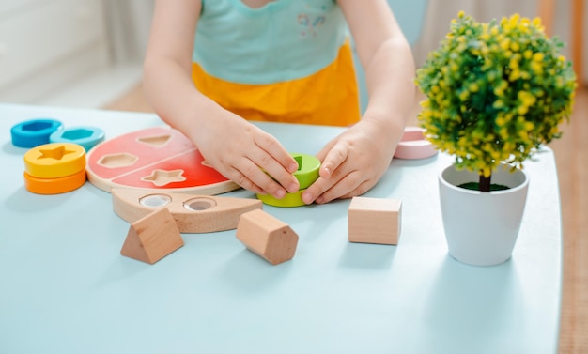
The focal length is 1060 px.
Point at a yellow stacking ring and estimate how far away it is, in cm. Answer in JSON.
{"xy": [54, 161], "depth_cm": 109.5}
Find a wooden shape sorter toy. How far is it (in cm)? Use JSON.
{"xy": [154, 164], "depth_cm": 111.9}
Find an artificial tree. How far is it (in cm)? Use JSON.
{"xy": [495, 92], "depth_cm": 82.9}
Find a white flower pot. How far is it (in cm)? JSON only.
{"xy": [482, 215], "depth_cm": 91.2}
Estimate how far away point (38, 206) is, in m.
1.062
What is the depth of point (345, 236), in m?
0.991
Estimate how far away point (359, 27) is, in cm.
133.0
